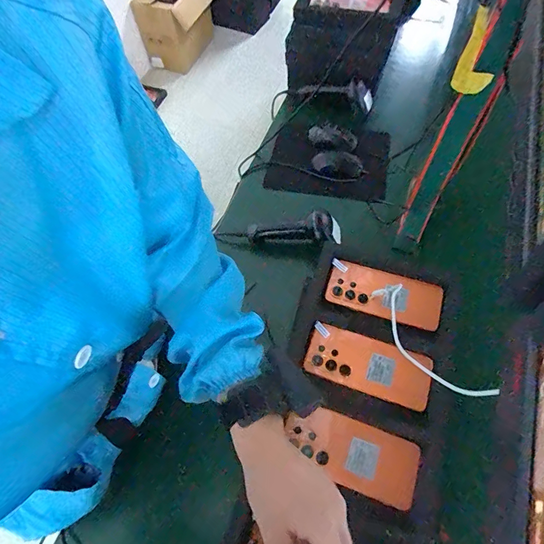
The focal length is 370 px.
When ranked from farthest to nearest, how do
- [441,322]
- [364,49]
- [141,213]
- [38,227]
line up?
[364,49] → [441,322] → [141,213] → [38,227]

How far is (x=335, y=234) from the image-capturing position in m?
0.679

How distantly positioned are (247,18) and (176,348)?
7.688 ft

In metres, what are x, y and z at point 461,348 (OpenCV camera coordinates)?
(0.257, 0.103, 0.503)

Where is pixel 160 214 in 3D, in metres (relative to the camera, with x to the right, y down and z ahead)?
(-0.093, -0.048, 0.309)

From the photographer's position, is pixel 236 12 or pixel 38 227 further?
pixel 236 12

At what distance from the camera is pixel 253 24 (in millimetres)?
2167

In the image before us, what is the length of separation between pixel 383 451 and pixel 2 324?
439mm

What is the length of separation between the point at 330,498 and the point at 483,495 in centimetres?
22.1

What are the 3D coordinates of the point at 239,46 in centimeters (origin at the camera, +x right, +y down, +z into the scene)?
(-19.0, -131.0, 215.3)

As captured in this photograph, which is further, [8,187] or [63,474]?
[63,474]

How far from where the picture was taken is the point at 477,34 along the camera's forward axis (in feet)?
1.321

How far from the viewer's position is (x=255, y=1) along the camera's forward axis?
2120 millimetres

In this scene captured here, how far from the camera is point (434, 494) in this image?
17.33 inches

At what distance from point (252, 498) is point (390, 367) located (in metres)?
0.275

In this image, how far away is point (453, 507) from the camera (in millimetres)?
426

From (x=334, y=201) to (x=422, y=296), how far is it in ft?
0.968

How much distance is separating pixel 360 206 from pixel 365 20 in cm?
38.7

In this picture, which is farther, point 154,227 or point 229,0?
point 229,0

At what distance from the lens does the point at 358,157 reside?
78.5cm

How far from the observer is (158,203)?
301 millimetres

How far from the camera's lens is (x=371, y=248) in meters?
0.730

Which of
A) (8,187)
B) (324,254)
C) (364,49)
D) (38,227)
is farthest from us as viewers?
(364,49)
